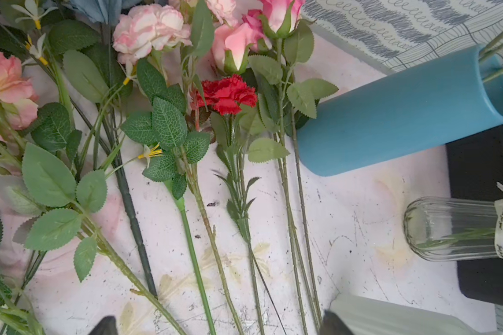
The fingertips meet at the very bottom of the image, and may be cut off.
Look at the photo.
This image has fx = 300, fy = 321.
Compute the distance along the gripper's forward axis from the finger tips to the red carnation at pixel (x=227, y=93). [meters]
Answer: About 0.250 m.
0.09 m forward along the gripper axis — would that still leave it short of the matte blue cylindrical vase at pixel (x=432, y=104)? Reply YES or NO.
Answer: YES.
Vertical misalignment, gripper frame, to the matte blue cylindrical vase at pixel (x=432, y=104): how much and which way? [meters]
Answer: Up by 0.010 m.
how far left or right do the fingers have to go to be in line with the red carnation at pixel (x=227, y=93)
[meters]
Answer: Right by 0.008 m.
